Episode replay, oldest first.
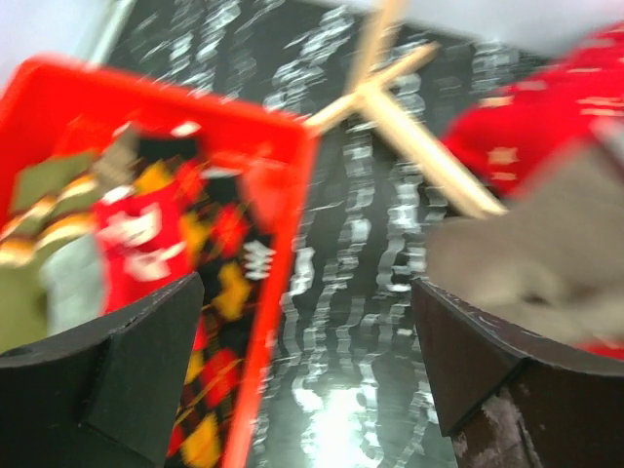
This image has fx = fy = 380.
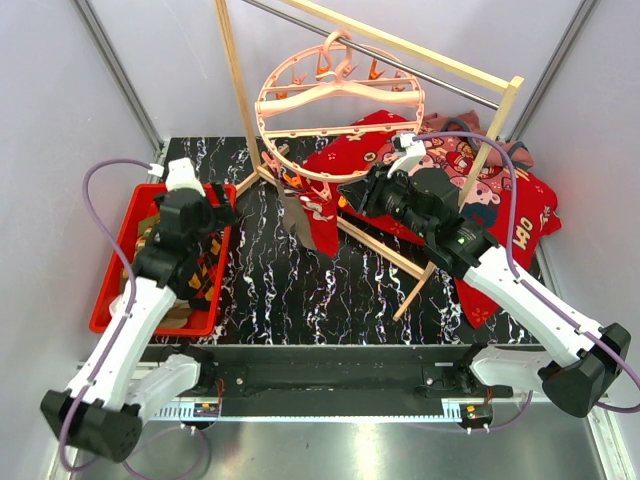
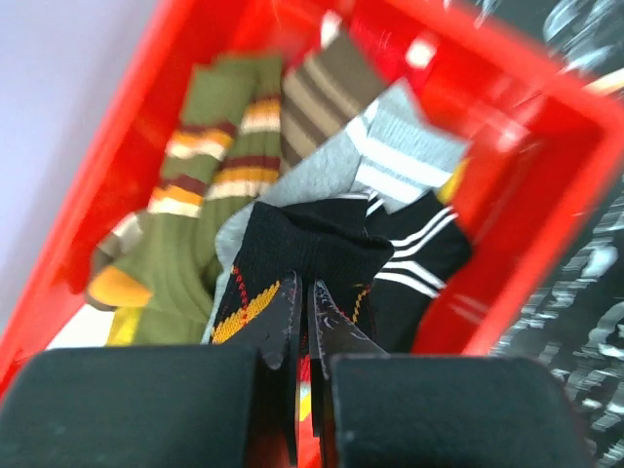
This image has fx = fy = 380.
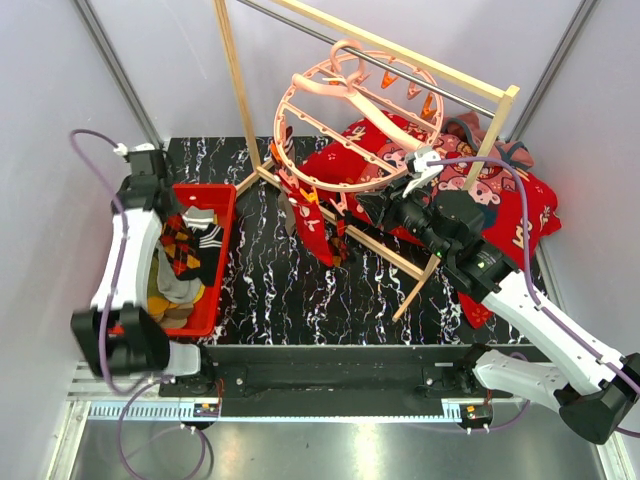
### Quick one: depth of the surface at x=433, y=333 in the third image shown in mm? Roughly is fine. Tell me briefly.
That's 298 mm.

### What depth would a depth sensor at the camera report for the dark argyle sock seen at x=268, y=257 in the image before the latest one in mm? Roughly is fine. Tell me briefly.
About 143 mm.

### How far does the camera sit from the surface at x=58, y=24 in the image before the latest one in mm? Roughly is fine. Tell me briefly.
Somewhere near 230 mm.

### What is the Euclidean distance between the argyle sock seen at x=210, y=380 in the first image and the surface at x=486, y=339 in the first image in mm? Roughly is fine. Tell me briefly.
My estimate is 305 mm.

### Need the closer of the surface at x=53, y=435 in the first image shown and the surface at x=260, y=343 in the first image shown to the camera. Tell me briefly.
The surface at x=53, y=435 in the first image shown is in front.

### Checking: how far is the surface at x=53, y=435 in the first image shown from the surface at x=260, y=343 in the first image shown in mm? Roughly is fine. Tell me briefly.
About 247 mm apart.

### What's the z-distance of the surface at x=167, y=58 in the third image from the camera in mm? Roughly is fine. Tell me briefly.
Somewhere near 249 mm.

